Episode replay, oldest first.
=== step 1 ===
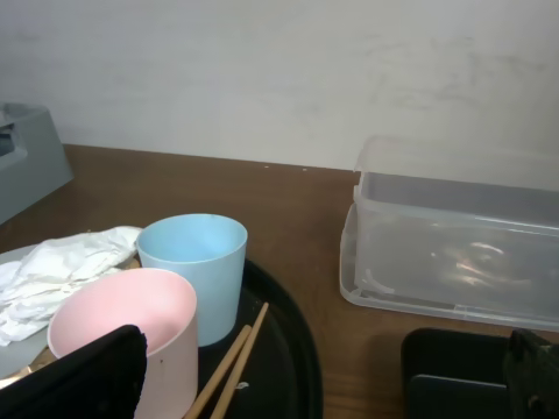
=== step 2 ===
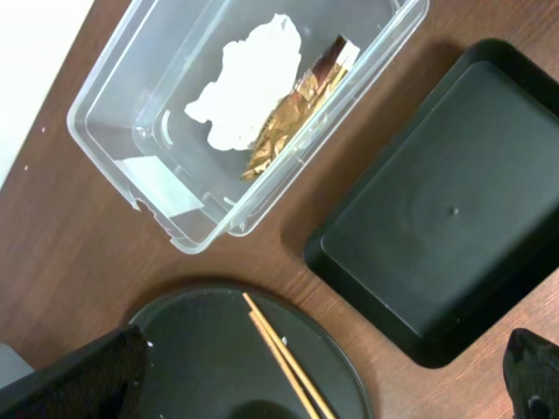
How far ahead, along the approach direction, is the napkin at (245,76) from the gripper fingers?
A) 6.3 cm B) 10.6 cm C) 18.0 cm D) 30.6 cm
D) 30.6 cm
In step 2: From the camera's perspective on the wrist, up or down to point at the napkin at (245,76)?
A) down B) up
B) up
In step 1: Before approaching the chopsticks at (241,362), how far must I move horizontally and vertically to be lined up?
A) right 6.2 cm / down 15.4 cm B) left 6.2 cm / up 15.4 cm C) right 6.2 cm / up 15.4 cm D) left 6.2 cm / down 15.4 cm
D) left 6.2 cm / down 15.4 cm
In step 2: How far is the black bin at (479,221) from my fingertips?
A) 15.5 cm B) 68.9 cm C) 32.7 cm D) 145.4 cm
C) 32.7 cm
